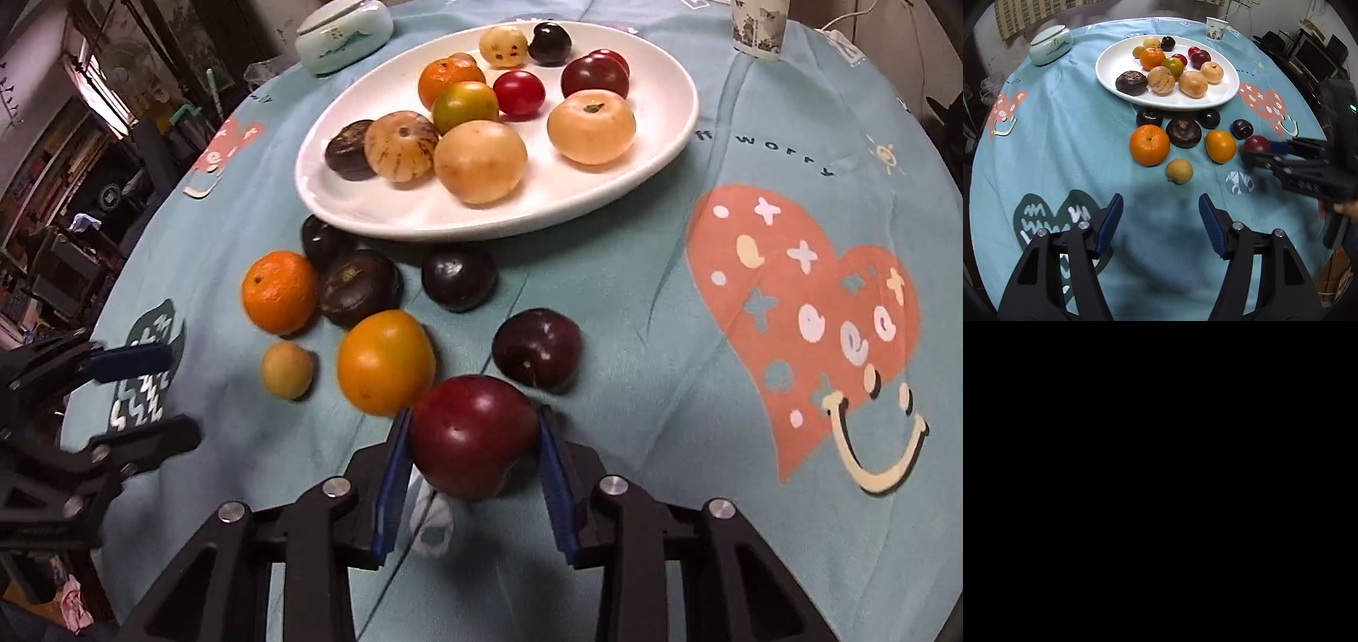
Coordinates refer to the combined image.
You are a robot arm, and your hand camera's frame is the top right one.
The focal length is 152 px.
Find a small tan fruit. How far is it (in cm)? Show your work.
Position in the image: (1179, 171)
Endpoints: (1165, 171), (1193, 171)
Span in the image = 1193 - 1165 = 28 px
Physical span ~ 2.9 cm
Depth = focal length * physical span / span in the image = 152 * 2.9 / 28 = 15.7 cm
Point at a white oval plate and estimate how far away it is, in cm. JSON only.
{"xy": [1104, 64], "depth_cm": 22.0}
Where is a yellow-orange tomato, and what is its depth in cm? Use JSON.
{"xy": [1220, 146], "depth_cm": 16.4}
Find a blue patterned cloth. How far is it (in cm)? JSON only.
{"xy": [1062, 148], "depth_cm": 17.0}
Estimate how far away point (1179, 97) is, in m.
0.216
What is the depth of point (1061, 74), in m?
0.237
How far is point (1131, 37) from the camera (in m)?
0.326
